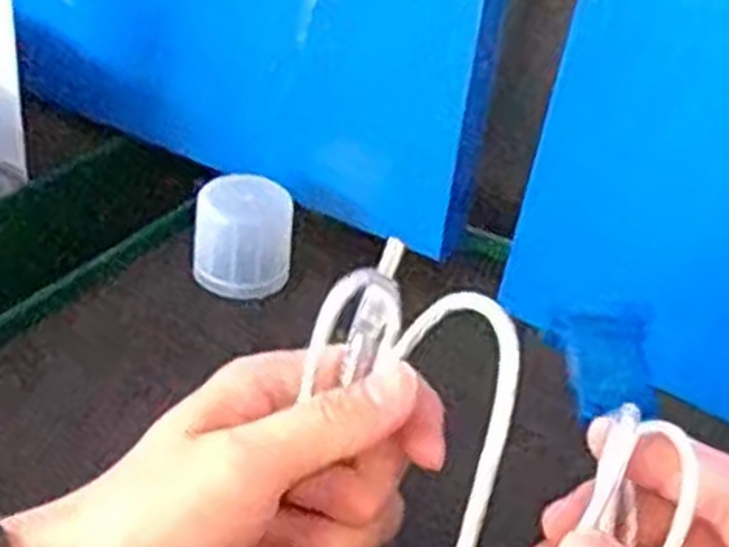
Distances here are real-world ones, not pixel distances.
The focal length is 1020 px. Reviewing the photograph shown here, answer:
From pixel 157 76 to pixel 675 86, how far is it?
0.283 meters

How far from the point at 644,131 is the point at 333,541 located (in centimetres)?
28.5

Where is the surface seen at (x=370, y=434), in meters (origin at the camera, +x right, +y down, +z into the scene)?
(0.002, 0.047, 0.296)

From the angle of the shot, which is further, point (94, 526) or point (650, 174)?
point (650, 174)

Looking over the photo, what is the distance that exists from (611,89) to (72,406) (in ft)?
0.988

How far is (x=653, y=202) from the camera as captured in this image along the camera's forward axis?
519 millimetres

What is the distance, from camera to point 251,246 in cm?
52.1

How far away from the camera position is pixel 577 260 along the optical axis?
528 mm

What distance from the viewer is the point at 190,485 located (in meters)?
0.281

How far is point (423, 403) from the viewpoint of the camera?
12.54 inches

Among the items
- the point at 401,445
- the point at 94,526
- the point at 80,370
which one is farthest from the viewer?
the point at 80,370

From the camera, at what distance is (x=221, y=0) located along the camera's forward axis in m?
0.582

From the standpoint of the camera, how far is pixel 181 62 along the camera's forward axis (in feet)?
1.941

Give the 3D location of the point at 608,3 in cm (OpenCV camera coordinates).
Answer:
(11.0, -12.2, 48.4)

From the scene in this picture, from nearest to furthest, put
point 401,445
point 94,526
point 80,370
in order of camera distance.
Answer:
1. point 94,526
2. point 401,445
3. point 80,370

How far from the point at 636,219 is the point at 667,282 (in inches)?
1.37

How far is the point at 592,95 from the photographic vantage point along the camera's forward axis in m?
0.503

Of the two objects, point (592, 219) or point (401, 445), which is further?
point (592, 219)

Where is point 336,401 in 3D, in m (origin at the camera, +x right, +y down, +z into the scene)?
(-0.008, 0.037, 0.294)

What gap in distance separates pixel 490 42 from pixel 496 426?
0.871ft

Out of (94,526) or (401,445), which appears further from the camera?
(401,445)

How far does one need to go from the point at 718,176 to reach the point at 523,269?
0.102 metres

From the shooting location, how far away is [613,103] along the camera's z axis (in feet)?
1.661
